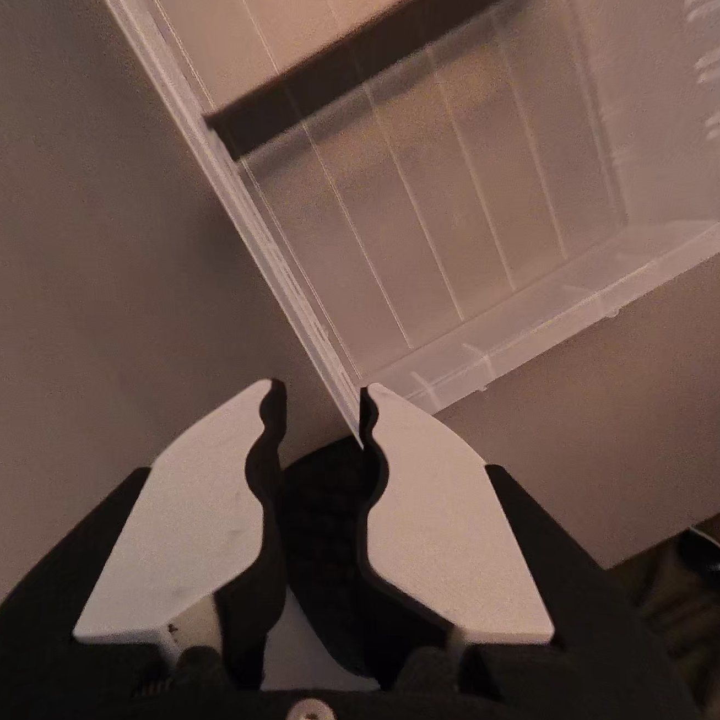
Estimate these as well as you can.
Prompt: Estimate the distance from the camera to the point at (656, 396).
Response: 31.5cm

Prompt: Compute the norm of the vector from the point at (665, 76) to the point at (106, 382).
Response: 32.3cm

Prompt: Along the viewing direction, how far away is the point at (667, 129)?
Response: 25.6cm

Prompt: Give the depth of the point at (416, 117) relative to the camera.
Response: 24.6cm

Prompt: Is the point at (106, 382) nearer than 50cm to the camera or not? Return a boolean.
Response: true

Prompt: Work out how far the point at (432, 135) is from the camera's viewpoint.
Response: 24.9cm

